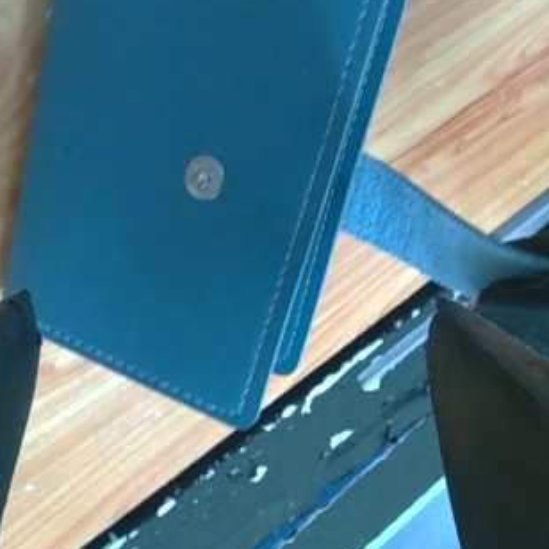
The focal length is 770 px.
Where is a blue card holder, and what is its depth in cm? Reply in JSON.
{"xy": [223, 22], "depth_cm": 15.8}
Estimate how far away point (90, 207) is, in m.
0.177
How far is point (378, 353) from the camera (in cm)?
32.1
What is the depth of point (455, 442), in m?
0.129
